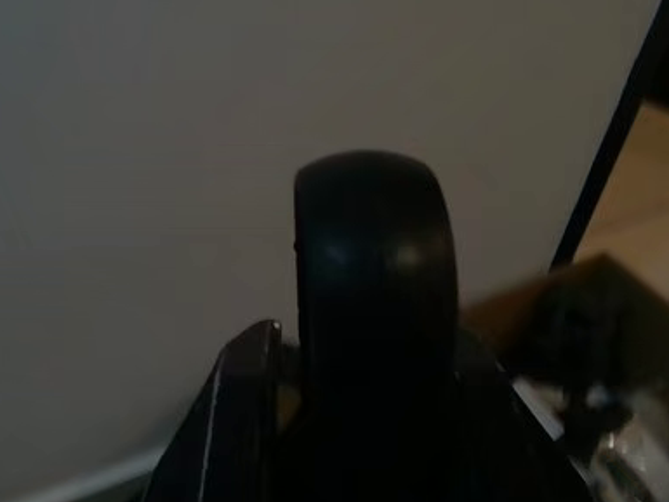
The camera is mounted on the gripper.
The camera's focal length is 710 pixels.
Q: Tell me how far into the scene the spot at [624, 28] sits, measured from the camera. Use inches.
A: 23.0 in
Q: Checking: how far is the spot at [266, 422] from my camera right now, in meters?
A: 0.075 m
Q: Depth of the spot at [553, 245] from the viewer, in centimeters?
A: 77.2 cm
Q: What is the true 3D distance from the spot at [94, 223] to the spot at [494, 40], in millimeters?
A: 318 mm
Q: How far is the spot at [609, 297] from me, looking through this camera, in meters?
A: 0.806 m
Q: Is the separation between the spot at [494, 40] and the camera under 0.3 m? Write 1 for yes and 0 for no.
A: 0
